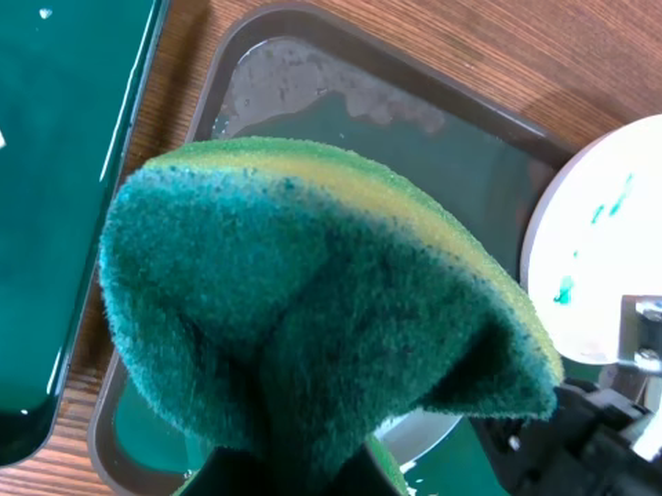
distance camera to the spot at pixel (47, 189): 22.0 cm
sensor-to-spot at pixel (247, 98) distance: 25.0 cm
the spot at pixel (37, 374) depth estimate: 23.1 cm
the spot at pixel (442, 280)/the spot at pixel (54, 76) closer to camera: The spot at pixel (442, 280)
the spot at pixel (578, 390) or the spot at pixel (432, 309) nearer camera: The spot at pixel (432, 309)
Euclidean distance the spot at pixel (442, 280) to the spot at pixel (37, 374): 25.0 cm
